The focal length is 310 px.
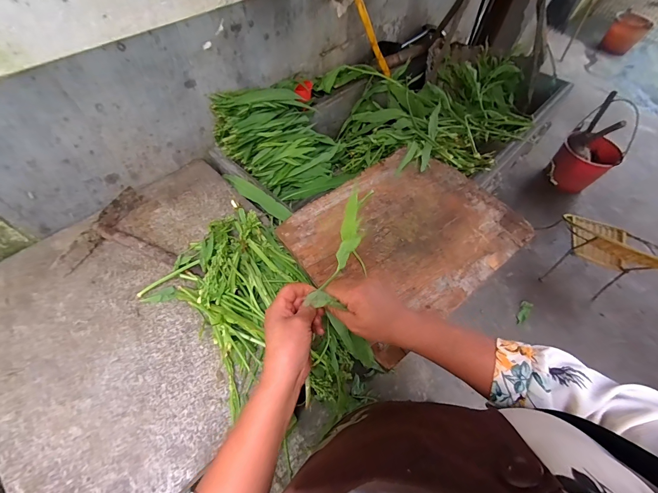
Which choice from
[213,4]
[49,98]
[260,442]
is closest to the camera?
[260,442]

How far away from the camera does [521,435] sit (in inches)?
8.73

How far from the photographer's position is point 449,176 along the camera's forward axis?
0.781m

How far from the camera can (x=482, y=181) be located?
836 mm

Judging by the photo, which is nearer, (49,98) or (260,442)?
(260,442)

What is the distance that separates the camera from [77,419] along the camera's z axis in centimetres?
50.6

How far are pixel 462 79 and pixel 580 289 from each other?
4.085 ft

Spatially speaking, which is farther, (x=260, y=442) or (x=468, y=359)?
(x=468, y=359)

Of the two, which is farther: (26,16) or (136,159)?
(136,159)

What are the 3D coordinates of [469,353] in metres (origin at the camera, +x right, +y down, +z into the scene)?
(0.150, 0.114, 0.329)

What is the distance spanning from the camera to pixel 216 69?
73.8cm

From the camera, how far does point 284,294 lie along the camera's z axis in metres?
0.362

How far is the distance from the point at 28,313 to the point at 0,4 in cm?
51.1

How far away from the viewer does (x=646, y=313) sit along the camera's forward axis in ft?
5.040

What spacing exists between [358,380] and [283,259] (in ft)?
2.594

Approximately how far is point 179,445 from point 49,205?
571 mm

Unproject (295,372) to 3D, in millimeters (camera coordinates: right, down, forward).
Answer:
(-36, 132, 323)

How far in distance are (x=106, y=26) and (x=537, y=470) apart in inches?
32.40

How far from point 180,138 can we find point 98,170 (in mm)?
197

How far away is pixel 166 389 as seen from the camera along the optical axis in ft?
1.760

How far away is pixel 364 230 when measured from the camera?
689mm

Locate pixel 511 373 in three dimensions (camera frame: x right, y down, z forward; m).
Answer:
(0.185, 0.130, 0.314)

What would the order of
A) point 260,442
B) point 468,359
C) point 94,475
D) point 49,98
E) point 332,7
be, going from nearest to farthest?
1. point 260,442
2. point 468,359
3. point 94,475
4. point 49,98
5. point 332,7
